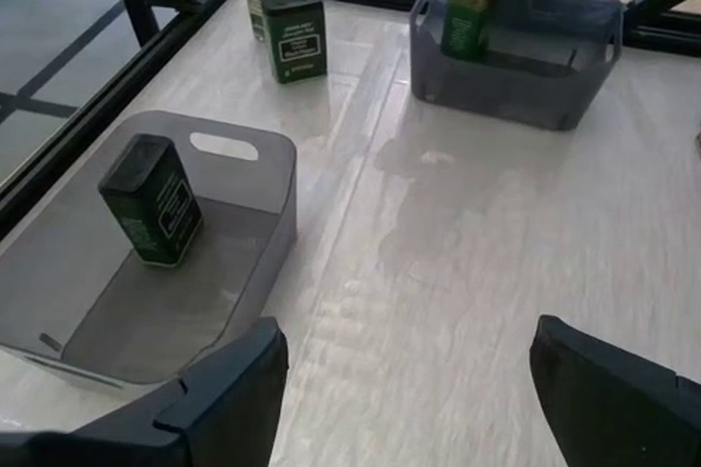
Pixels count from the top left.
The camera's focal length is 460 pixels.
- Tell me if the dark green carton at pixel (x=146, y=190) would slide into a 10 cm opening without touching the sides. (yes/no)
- yes
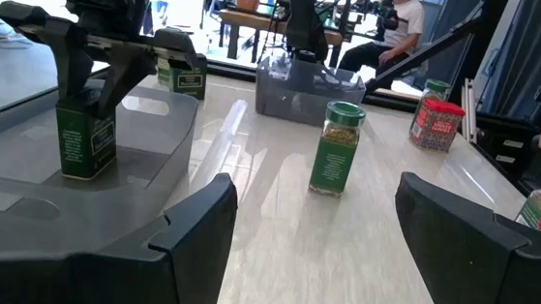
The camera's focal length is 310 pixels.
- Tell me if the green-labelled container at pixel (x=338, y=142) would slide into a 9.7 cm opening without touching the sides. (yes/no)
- yes
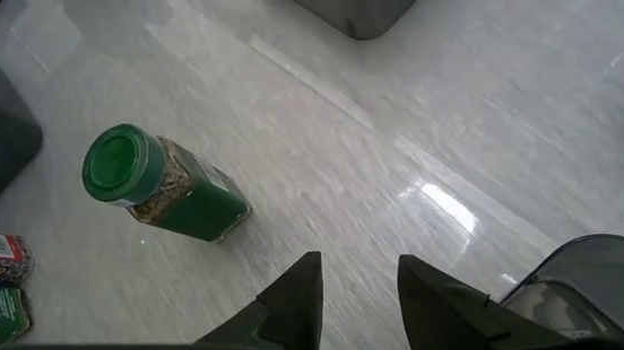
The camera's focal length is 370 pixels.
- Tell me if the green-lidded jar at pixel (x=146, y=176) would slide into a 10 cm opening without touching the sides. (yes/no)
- yes
